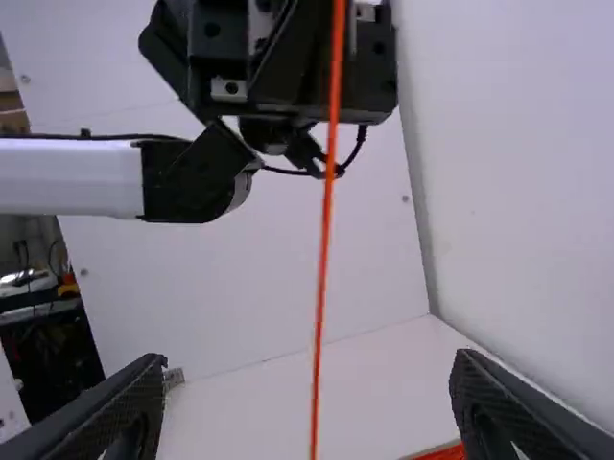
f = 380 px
- Depth to the surface at (347,252), please. Answer in cm.
= 89.0
- Is the surface at (529,51) more in the foreground than the surface at (300,286)?
= Yes
- What depth does the camera see the surface at (342,199) at in cm?
= 87.3
- What's the depth of the surface at (525,121) in this frame in cm?
= 56.4
- Checking: how far is the surface at (460,441) from my camera right now in cm?
= 52.3
- If I'm looking through this camera, how far away is the surface at (198,407) in cm?
= 73.8
